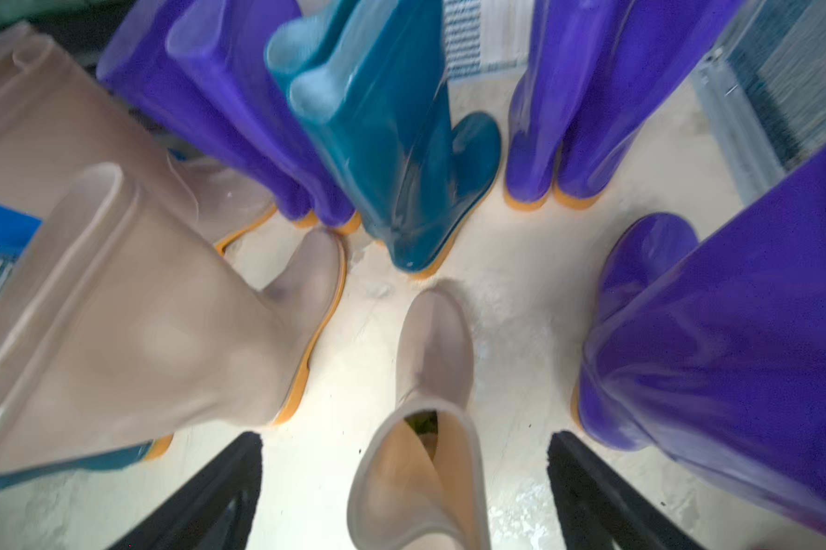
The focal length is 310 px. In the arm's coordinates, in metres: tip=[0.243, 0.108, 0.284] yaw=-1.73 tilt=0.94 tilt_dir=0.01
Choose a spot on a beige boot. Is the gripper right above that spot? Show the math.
Beige boot: at (127, 341)
Going straight down, the gripper lands at: (464, 444)
Error right in the picture ~ -0.198 m
Error up in the picture ~ 0.055 m
Picture right, in the arm's axes = (cos(yaw), sin(yaw)) = (cos(-1.73), sin(-1.73)) = (-0.159, -0.987)
Picture up, in the arm's axes = (-sin(yaw), cos(yaw)) = (0.987, -0.159)
Move = error right * picture right + error up * picture up = -0.198 * (-0.159, -0.987) + 0.055 * (0.987, -0.159) = (0.086, 0.187) m
New position = tip + move = (0.243, 0.108) + (0.086, 0.187) = (0.329, 0.295) m
Length of the move = sqrt(0.086**2 + 0.187**2) = 0.206 m
Lined up (within 0.02 m)? 0.206 >= 0.02, so no
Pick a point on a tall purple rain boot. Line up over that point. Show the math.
Tall purple rain boot: at (719, 364)
Going straight down, the gripper lands at: (464, 444)
Error right in the picture ~ 0.134 m
Error up in the picture ~ 0.035 m
Picture right, in the arm's axes = (cos(yaw), sin(yaw)) = (cos(-1.73), sin(-1.73)) = (-0.159, -0.987)
Picture up, in the arm's axes = (-sin(yaw), cos(yaw)) = (0.987, -0.159)
Move = error right * picture right + error up * picture up = 0.134 * (-0.159, -0.987) + 0.035 * (0.987, -0.159) = (0.013, -0.138) m
New position = tip + move = (0.243, 0.108) + (0.013, -0.138) = (0.256, -0.030) m
Length of the move = sqrt(0.013**2 + (-0.138)**2) = 0.139 m
Lined up before the move (within 0.02 m)? 0.139 >= 0.02, so no
